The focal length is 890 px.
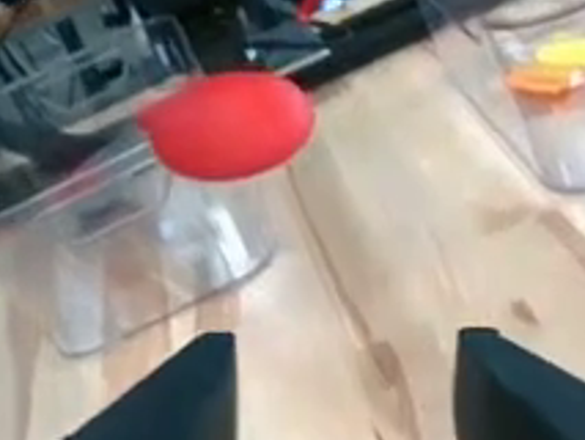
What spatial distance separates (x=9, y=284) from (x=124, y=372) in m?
0.081

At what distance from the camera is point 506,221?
476 millimetres

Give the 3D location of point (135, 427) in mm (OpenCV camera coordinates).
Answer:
(-14, 18, 77)

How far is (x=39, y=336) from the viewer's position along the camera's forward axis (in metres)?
0.565

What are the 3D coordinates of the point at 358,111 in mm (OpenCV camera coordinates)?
(48, -79, 659)

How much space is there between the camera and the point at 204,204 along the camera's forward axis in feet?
1.655

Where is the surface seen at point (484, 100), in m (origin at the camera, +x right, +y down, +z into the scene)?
(0.115, -0.072, 0.541)

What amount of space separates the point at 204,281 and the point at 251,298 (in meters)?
0.034

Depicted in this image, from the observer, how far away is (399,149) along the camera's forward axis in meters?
0.586

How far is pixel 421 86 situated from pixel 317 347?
0.273 m

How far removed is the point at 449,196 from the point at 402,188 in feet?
0.118

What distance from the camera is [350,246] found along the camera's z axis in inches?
20.21

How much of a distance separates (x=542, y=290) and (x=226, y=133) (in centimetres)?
16.4

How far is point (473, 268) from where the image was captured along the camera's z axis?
0.453 m

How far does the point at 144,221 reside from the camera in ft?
1.630

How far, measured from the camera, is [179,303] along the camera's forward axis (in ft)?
1.733

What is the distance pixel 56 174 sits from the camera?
665 millimetres
